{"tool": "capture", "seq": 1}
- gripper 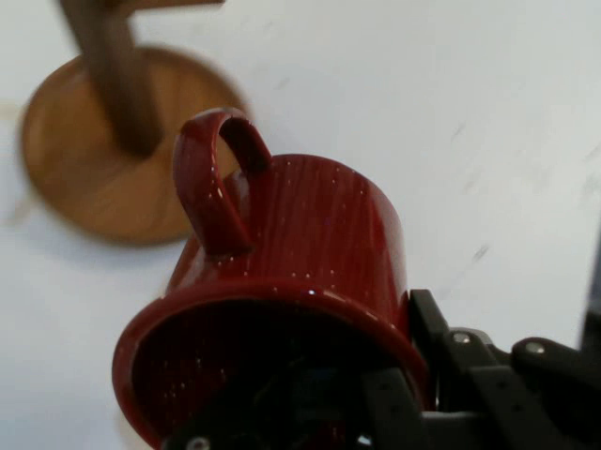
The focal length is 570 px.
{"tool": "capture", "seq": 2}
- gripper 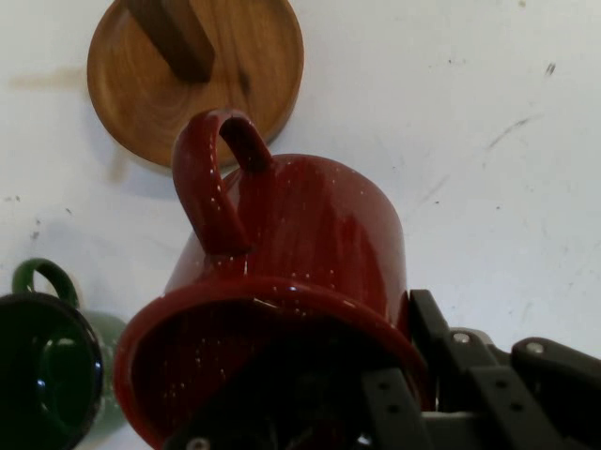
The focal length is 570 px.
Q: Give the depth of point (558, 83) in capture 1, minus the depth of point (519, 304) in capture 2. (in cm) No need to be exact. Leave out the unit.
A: 10
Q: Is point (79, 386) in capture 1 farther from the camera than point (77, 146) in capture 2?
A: no
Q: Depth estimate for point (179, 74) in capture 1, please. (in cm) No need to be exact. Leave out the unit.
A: 40
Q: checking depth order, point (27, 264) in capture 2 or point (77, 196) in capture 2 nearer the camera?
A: point (27, 264) in capture 2
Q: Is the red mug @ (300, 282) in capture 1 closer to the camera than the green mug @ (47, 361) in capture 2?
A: yes
